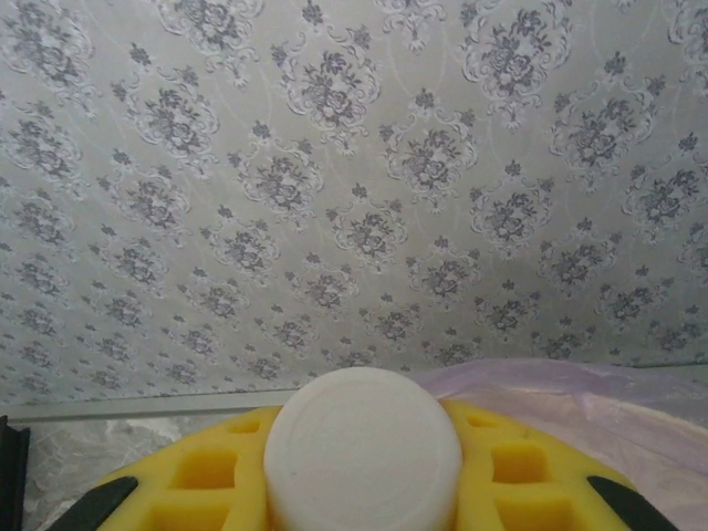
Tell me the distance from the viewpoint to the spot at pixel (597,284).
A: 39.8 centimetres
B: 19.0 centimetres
A: 39.8 centimetres
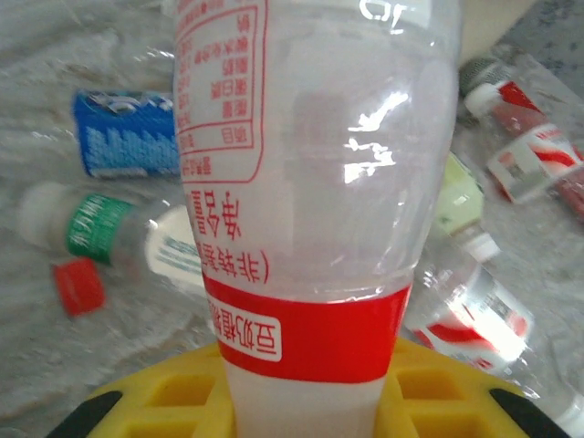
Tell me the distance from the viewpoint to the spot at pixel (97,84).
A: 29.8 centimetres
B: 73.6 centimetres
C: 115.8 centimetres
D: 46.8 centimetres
A: 29.8 centimetres
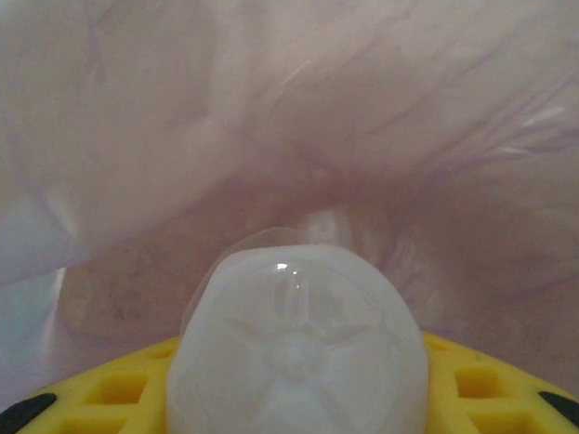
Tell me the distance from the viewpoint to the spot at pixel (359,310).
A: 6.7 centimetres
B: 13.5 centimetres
A: 6.7 centimetres
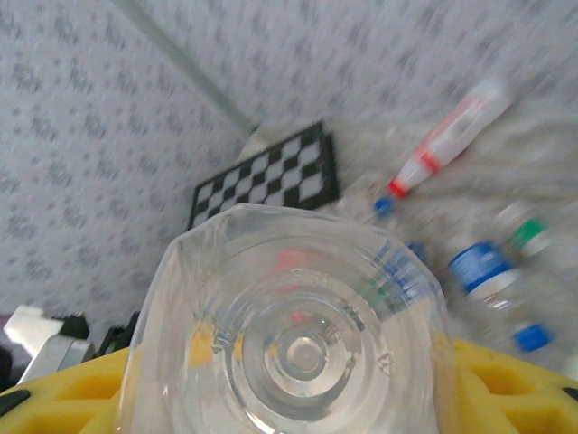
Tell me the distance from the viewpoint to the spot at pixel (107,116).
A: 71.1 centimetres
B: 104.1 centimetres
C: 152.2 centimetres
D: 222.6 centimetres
A: 71.1 centimetres
